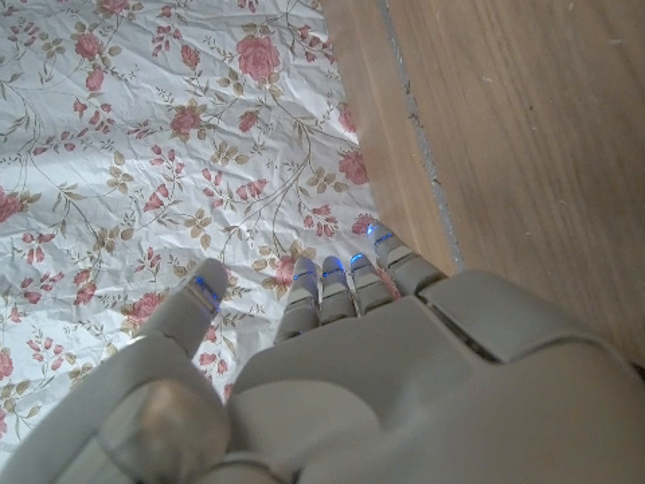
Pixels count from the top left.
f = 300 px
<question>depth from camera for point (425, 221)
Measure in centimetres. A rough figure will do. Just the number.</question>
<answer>31</answer>
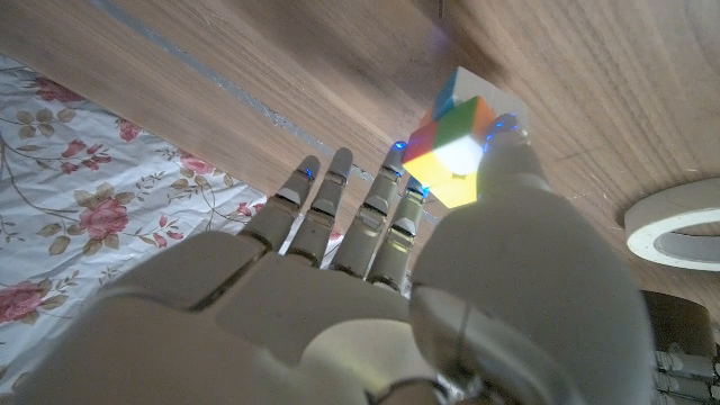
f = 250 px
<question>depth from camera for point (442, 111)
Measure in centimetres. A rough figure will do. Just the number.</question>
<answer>13</answer>
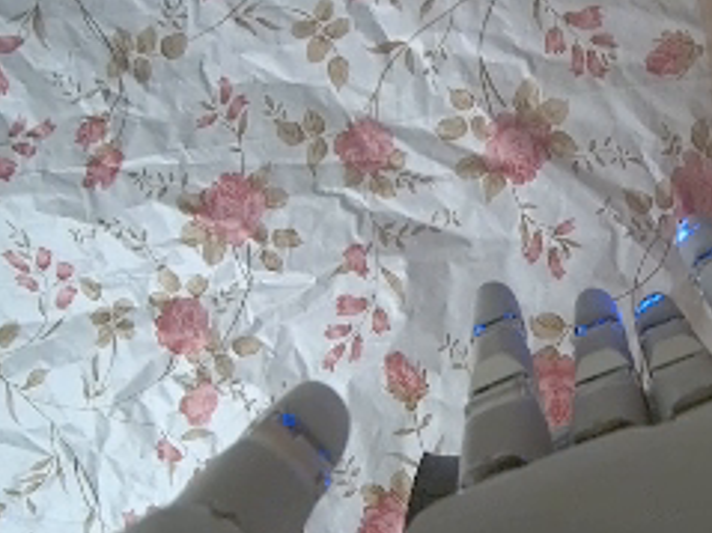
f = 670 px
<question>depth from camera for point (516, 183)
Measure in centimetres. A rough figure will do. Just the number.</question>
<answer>53</answer>
